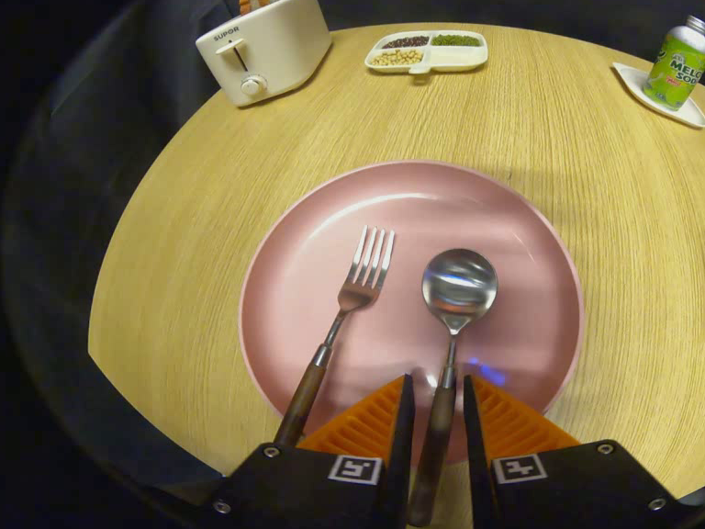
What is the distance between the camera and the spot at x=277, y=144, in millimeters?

299 millimeters

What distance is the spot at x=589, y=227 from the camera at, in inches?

6.6 inches

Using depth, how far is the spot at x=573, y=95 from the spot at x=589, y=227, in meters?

0.214 meters

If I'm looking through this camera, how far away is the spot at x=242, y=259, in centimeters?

24.8 centimeters

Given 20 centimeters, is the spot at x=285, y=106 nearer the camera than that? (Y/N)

N

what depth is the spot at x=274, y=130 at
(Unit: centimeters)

31.4 centimeters

